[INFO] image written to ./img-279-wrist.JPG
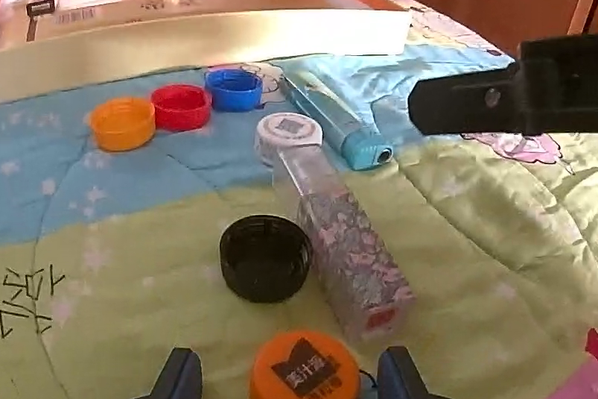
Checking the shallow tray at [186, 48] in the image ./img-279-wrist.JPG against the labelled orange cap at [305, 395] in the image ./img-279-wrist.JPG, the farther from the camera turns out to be the shallow tray.
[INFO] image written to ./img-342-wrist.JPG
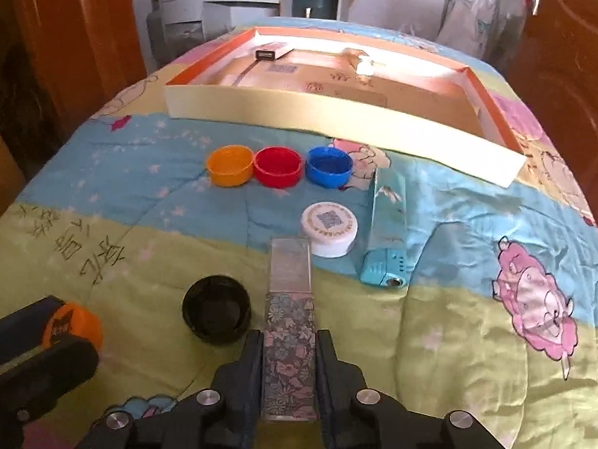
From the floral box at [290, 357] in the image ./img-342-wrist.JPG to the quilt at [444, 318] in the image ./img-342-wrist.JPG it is 8.0 cm.
